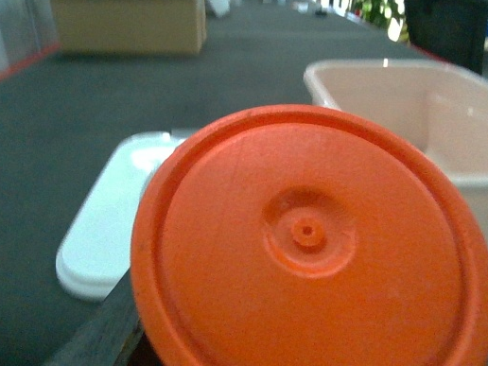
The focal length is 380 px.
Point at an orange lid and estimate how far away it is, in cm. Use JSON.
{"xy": [302, 238], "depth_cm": 6.4}
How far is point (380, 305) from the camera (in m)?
0.060
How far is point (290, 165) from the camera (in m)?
0.065
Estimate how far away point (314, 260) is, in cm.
6.3
